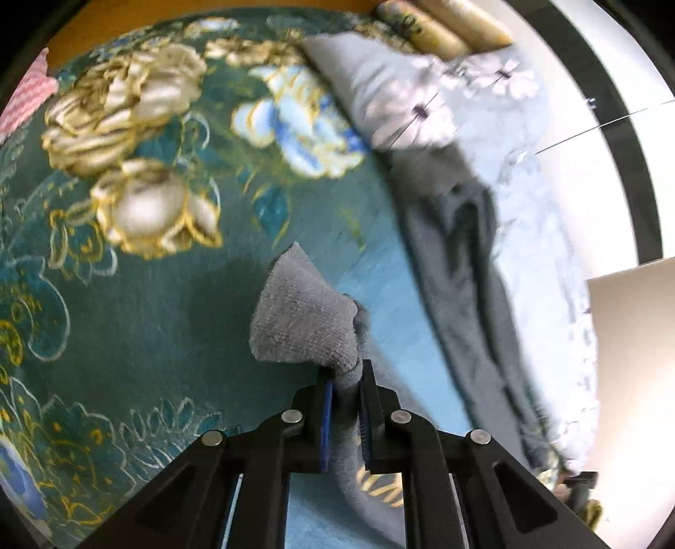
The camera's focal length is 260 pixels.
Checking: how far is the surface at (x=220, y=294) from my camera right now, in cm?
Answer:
Roughly 16.4 cm from the viewpoint.
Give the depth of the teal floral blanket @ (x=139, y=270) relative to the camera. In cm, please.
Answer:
13.6 cm from the camera.
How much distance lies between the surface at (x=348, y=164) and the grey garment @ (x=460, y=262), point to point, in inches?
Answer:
Roughly 6.9 in.
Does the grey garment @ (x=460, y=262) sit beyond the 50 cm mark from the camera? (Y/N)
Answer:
N.
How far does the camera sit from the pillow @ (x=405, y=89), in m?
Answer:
Maybe 0.251 m.
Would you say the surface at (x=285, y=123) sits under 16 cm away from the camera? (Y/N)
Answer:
N.
